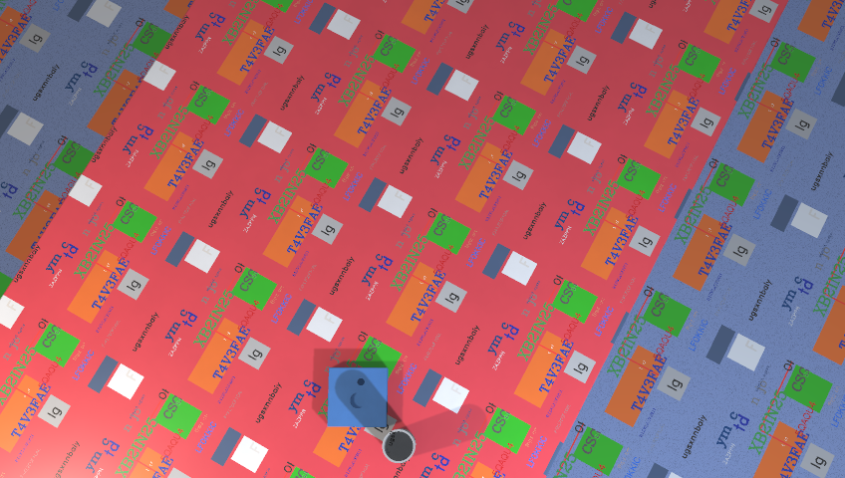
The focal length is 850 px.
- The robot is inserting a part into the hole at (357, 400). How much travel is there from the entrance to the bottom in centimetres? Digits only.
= 0.4
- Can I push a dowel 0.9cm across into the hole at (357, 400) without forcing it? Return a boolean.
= True
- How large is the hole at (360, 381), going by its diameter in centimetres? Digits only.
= 0.9
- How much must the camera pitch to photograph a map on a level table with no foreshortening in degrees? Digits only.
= 11
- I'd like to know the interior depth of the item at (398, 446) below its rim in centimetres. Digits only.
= 5.7
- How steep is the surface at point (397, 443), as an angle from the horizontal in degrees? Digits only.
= 0
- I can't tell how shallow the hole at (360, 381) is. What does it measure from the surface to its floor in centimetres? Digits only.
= 1.0
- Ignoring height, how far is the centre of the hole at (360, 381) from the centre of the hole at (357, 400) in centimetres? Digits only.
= 2.2
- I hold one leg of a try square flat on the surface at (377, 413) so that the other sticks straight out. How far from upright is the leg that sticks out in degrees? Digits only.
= 0
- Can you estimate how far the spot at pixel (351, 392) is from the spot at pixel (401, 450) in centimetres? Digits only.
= 8.8
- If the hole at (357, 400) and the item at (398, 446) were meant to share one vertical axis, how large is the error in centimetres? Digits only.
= 7.0
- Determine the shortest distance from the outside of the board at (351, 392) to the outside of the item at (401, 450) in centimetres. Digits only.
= 0.8
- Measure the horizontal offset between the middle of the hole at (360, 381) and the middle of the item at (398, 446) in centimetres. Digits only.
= 8.5
